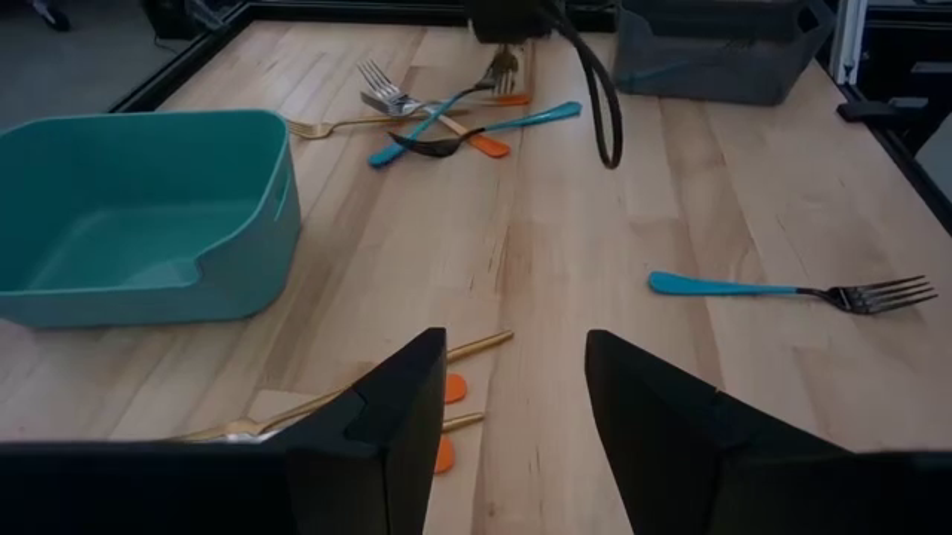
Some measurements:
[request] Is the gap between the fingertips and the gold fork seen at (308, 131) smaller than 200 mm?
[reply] No
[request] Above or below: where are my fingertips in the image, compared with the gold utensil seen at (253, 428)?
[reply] Above
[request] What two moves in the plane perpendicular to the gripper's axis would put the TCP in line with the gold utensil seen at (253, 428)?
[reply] Left: 135 mm; down: 117 mm
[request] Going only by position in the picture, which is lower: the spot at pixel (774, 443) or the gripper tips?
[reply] The spot at pixel (774, 443)
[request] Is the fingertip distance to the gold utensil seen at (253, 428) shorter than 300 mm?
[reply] Yes
